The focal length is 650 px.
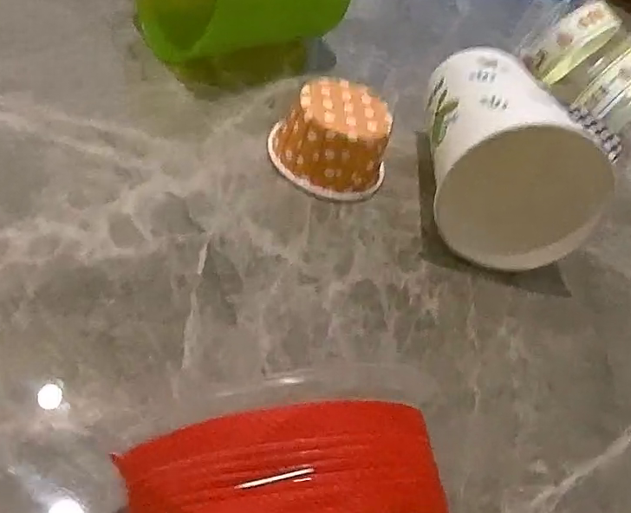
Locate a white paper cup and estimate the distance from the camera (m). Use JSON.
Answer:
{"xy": [508, 162], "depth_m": 0.212}

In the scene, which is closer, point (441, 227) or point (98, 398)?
point (98, 398)

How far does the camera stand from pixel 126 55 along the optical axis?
0.267 meters

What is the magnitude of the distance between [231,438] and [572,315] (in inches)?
7.11

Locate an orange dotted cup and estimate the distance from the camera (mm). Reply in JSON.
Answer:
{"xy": [330, 145], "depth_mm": 231}

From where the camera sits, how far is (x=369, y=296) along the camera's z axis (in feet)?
0.718

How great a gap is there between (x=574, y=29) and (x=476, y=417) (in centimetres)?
22.9

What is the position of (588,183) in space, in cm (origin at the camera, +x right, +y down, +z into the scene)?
(9.8, -3.0, 22.0)

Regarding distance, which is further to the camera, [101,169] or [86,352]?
[101,169]

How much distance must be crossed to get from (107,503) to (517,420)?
0.440 feet

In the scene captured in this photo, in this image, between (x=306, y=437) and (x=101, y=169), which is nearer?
(x=306, y=437)

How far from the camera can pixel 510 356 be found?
0.731 feet

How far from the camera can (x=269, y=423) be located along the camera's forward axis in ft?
0.374

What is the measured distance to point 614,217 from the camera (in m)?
0.306

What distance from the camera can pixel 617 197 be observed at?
320mm

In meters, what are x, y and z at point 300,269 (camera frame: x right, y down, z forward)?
(-0.005, 0.004, 0.217)

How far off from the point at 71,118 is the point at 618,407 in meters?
0.236

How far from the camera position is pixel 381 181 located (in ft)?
0.847

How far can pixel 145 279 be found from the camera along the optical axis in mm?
196
